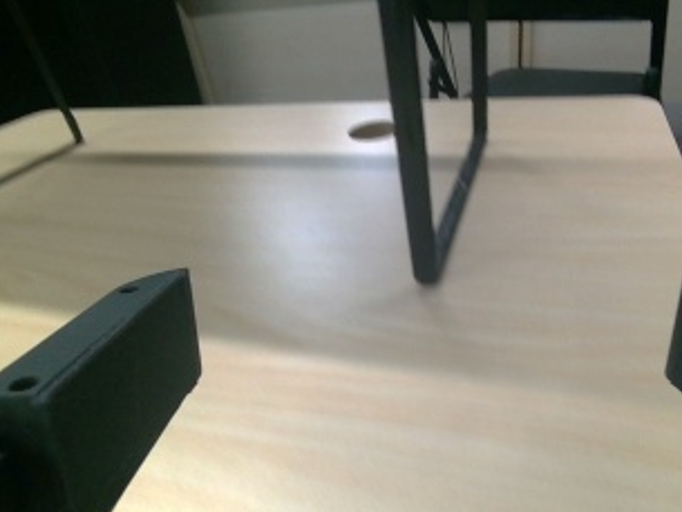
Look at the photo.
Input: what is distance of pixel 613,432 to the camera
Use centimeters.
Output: 19.5
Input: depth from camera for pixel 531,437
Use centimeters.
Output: 20.2
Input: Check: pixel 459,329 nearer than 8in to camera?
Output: No.
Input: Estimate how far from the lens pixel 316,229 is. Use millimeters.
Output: 382
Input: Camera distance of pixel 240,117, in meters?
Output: 0.673
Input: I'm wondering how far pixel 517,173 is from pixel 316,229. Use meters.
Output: 0.177
